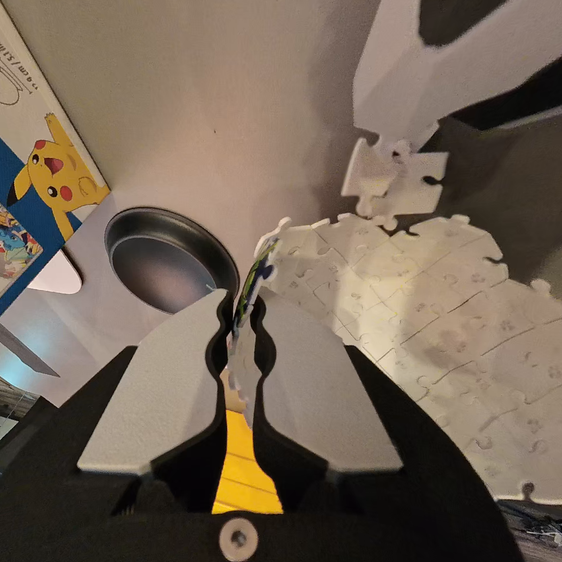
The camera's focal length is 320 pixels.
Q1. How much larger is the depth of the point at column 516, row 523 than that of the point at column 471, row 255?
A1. 94.9 inches.

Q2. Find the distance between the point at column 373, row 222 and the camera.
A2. 5.7 inches.

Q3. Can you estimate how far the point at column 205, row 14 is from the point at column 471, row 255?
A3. 5.0 inches.

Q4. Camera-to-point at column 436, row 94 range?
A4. 2.3 inches.

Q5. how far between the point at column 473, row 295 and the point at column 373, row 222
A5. 1.9 inches.

